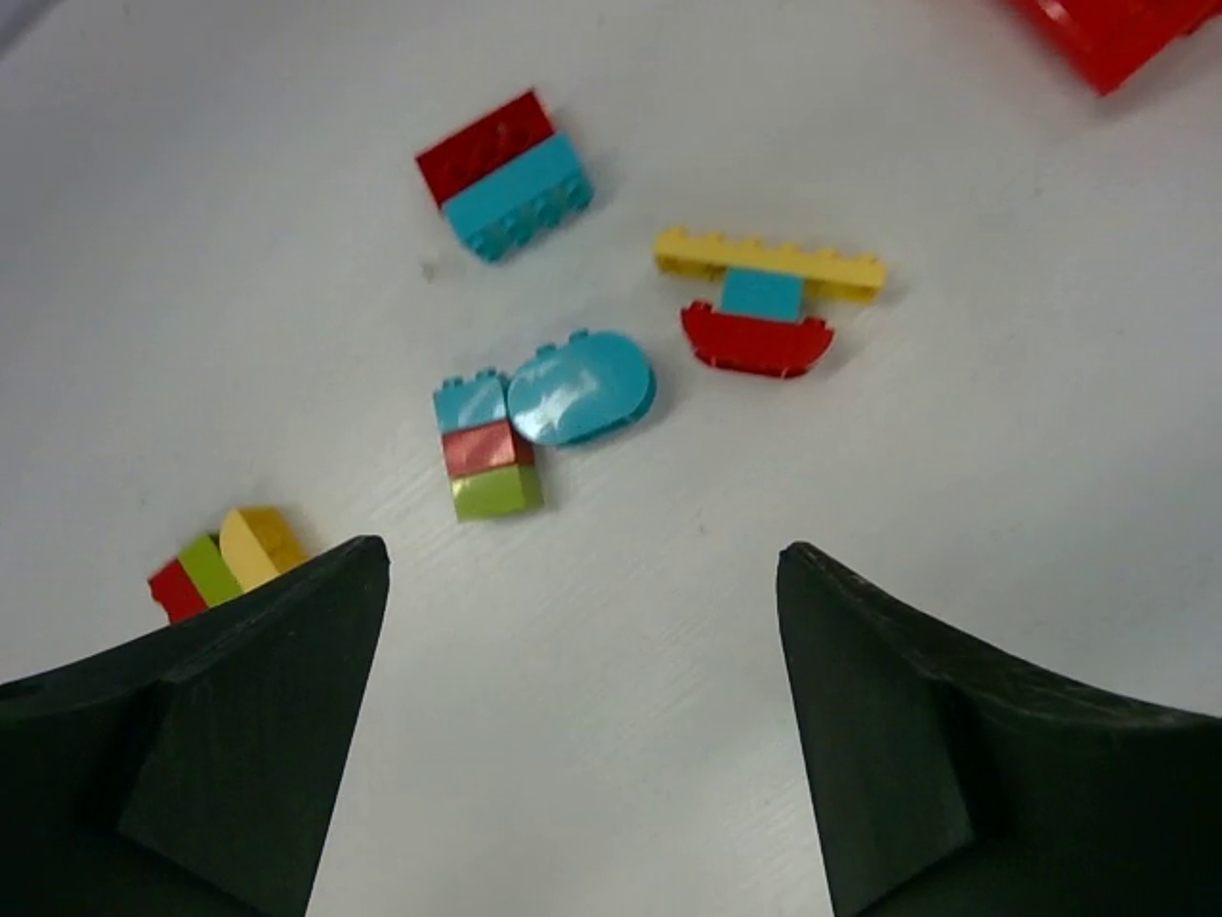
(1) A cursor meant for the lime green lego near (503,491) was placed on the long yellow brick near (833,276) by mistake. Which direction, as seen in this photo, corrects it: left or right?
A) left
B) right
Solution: A) left
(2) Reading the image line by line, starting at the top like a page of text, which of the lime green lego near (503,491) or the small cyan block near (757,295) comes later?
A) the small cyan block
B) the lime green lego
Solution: B) the lime green lego
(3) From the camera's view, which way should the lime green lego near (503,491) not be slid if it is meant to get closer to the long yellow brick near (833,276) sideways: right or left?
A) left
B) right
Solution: A) left
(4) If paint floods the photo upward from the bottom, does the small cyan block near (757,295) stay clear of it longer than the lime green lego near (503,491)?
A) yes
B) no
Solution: A) yes
